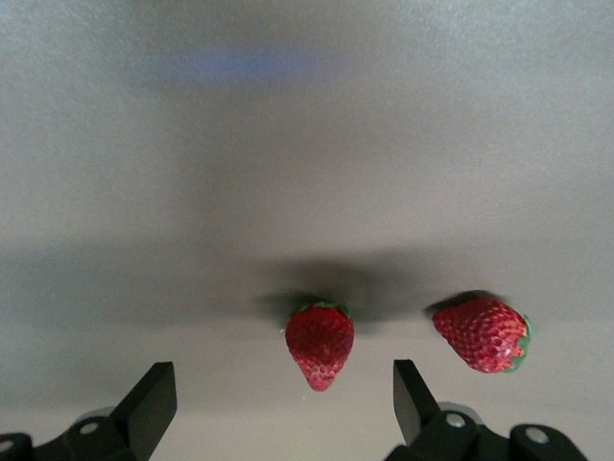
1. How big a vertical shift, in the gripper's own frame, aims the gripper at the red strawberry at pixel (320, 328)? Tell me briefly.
Should be 19 millimeters up.
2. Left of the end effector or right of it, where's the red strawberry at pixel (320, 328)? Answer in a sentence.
For the red strawberry at pixel (320, 328), it's right.
